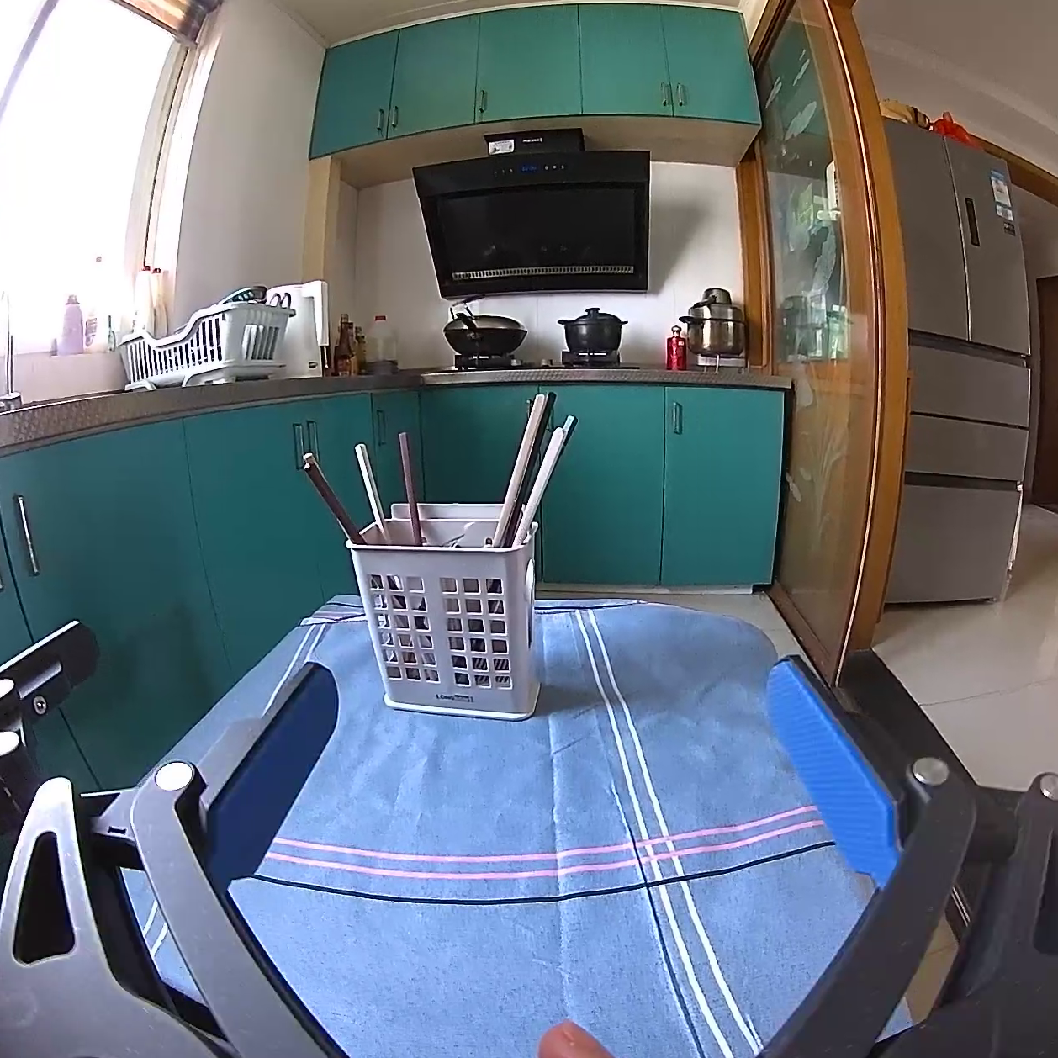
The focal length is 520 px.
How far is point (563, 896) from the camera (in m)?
0.243
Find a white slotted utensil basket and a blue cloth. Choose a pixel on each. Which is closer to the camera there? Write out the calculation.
White slotted utensil basket: pixel (447, 607), depth ≈ 39.5 cm
Blue cloth: pixel (457, 888), depth ≈ 24.7 cm
Depths: 24.7 < 39.5
Closer to the camera: blue cloth
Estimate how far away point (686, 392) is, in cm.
166.2
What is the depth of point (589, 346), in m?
1.859
